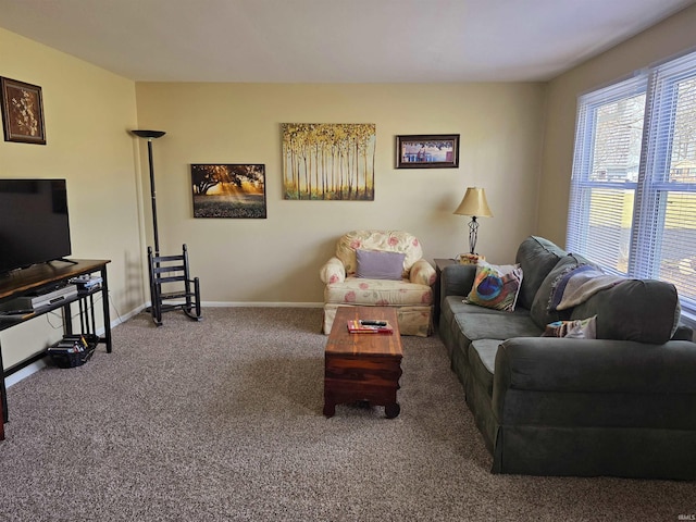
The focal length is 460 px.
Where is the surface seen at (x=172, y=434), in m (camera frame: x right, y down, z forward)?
(-0.99, 0.98, 2.57)

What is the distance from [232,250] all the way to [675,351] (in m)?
4.11

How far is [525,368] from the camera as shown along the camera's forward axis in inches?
82.1

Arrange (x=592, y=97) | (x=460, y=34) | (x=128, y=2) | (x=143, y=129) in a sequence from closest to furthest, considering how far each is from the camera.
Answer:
(x=128, y=2) < (x=460, y=34) < (x=592, y=97) < (x=143, y=129)

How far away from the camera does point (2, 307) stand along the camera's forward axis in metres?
2.83

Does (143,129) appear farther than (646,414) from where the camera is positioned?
Yes

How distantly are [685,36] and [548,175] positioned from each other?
80.6 inches

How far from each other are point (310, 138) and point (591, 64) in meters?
2.65

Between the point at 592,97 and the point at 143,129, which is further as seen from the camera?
the point at 143,129

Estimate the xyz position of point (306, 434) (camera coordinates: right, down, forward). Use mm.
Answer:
(-236, 978, 2574)

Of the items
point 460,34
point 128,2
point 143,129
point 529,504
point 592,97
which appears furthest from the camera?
point 143,129

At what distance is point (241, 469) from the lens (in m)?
2.26

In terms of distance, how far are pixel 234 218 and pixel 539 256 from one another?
3.12 m

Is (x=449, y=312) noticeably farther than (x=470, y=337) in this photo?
Yes

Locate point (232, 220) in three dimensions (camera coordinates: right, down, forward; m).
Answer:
(-1.27, -0.45, 5.00)

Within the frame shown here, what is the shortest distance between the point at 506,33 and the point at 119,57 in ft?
9.95

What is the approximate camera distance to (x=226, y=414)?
2783mm

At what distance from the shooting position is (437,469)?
89.5 inches

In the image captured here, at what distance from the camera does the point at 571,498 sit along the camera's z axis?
2061 millimetres

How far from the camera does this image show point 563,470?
2201 mm

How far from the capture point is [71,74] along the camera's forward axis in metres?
3.76

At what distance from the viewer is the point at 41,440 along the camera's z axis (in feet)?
8.20

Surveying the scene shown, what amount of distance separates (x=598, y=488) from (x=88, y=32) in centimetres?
405
